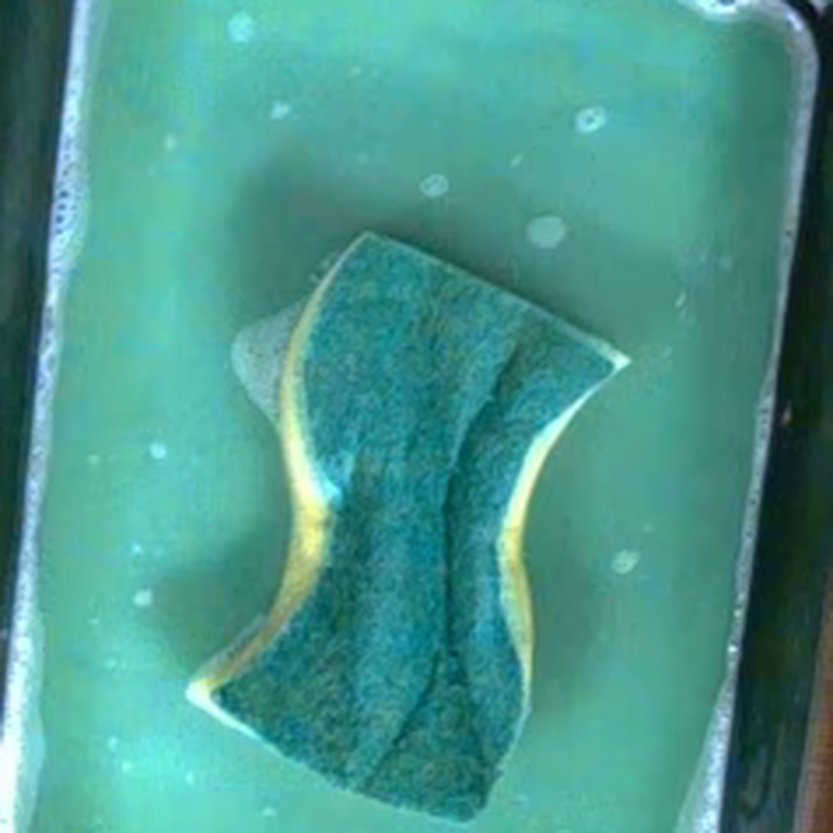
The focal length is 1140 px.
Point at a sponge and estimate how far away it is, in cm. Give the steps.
Location: (439, 379)
Edge pixels: (334, 783), (478, 282)
Size in the image = √((478 − 334)² + (783 − 282)²) = 521 px
Actual size ≈ 11.8 cm
Depth = focal length × actual size / size in the image = 1140 × 11.8 / 521 = 25.8 cm
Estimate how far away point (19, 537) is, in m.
0.26
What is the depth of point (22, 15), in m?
0.24
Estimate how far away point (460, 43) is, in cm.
26.9
